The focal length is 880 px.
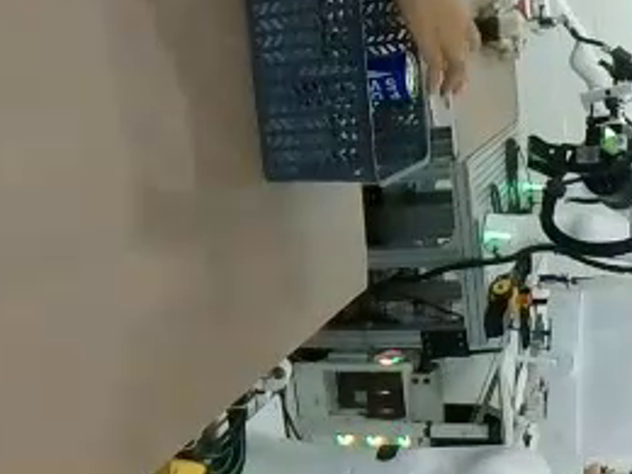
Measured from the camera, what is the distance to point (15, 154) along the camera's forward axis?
565 mm

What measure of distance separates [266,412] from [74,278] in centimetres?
61.3

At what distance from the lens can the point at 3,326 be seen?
0.550m

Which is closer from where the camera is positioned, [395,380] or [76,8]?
[76,8]

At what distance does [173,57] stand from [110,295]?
0.225m

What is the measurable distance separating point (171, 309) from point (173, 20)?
0.832ft

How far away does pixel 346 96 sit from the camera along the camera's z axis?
863 millimetres

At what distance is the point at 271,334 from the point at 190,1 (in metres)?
0.355

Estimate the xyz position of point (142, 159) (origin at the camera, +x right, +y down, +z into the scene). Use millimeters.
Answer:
(-142, -63, 712)

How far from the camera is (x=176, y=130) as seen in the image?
0.761 meters

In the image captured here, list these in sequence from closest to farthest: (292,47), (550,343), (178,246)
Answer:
(178,246)
(292,47)
(550,343)

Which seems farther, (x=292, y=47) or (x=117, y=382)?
(x=292, y=47)

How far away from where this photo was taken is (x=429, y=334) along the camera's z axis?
2.909m

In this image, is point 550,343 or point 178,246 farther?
point 550,343

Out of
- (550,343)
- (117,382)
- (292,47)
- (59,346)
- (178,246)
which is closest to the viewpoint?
(59,346)

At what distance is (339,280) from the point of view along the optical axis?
1.110 m

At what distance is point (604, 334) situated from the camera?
110.24 inches

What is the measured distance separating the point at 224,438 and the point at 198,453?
5.5 centimetres

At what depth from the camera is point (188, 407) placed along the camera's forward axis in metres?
0.763

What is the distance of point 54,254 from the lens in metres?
0.604

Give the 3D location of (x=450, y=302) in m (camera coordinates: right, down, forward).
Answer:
(0.442, 0.215, 2.869)

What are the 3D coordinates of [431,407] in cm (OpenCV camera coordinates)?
(40.4, 59.9, 305.1)

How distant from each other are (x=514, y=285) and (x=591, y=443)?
59.9cm
